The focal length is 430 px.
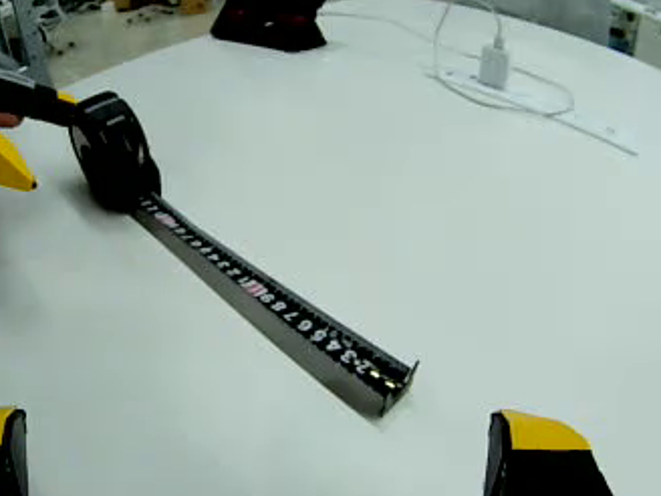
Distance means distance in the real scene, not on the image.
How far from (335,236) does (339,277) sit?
0.114 ft

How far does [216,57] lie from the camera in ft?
1.712

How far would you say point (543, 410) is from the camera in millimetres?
191

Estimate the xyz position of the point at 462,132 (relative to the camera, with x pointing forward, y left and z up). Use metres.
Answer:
(0.384, -0.129, 0.106)

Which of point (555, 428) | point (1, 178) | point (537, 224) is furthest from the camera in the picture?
point (537, 224)

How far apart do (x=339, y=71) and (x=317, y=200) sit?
25.4 cm

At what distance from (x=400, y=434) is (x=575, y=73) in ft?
1.982

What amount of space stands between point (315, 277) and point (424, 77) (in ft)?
1.107

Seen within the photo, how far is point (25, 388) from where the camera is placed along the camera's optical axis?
179 millimetres

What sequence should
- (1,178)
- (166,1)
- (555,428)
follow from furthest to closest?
(166,1) → (1,178) → (555,428)

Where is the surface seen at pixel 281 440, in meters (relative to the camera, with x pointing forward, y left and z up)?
(0.180, 0.019, -0.088)

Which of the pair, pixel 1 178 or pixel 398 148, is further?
pixel 398 148

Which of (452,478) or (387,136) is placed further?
(387,136)

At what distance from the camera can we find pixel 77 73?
7.994ft

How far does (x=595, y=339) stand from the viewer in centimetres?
22.0

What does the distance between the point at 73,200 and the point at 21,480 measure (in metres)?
0.284

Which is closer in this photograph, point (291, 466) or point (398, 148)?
point (291, 466)

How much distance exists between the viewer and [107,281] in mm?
239

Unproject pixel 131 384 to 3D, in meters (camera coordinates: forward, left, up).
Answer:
(0.192, 0.097, -0.072)

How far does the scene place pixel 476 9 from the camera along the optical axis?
0.827m

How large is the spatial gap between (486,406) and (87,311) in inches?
8.90

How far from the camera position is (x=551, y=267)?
262 millimetres

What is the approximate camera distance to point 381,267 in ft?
0.851
